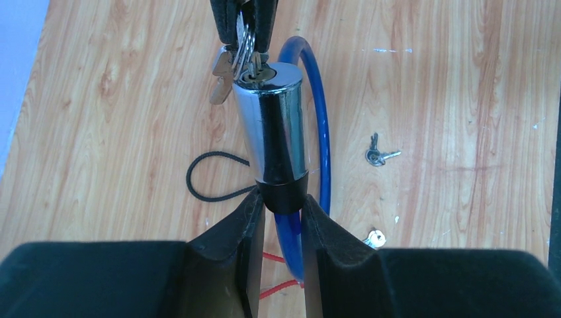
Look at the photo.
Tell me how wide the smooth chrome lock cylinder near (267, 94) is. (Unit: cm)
2.1
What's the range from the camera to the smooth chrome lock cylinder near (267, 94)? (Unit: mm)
86
